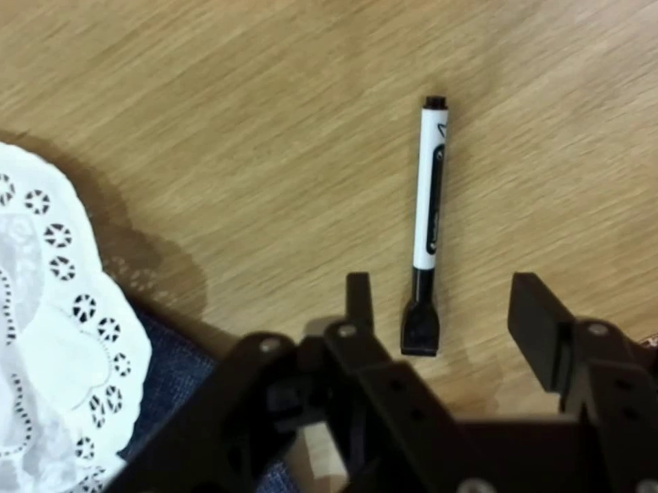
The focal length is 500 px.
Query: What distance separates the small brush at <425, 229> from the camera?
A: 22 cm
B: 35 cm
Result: A
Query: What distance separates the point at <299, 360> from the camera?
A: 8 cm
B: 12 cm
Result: B
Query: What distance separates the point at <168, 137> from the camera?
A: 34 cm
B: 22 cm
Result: B
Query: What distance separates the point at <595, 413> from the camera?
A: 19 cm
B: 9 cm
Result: B
